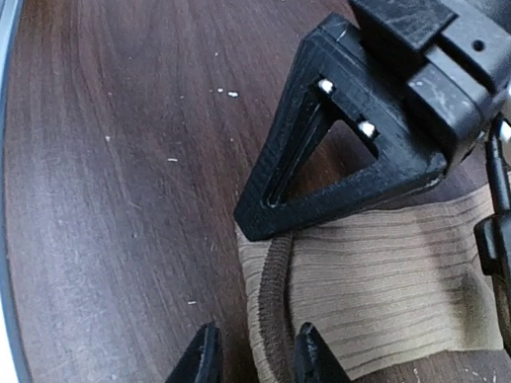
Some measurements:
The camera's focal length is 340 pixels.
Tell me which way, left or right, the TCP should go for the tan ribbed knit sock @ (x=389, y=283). Right.
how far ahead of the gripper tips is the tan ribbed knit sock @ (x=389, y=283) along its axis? 0.044 m.
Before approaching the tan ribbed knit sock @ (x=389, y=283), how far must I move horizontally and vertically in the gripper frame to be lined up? Right by 0.063 m, then down by 0.024 m.
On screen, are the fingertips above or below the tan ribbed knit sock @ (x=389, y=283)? Below.
